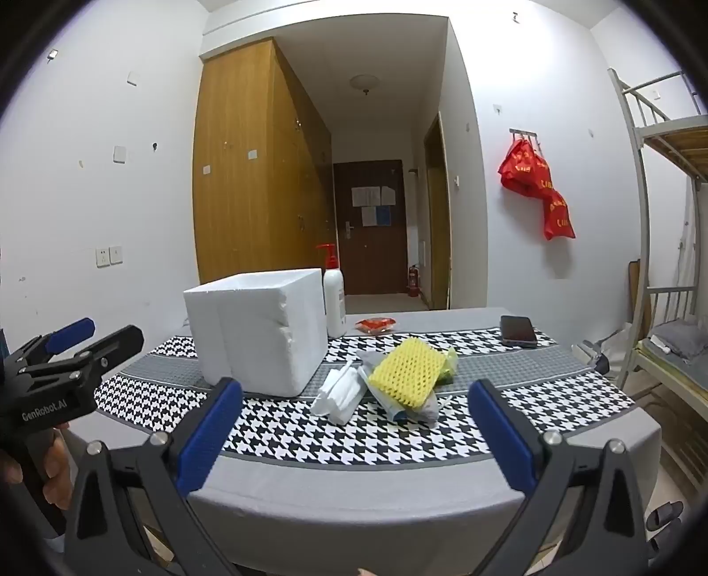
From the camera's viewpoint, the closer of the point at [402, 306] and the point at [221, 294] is the point at [221, 294].
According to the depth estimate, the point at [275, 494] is 200 millimeters from the camera.
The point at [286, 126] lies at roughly 1749 millimeters from the camera.
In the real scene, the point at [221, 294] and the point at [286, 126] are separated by 1982 millimeters, point to point.
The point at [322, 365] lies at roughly 465 millimeters from the camera.
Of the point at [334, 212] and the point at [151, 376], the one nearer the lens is the point at [151, 376].
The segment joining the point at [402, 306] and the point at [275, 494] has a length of 3350 millimeters.
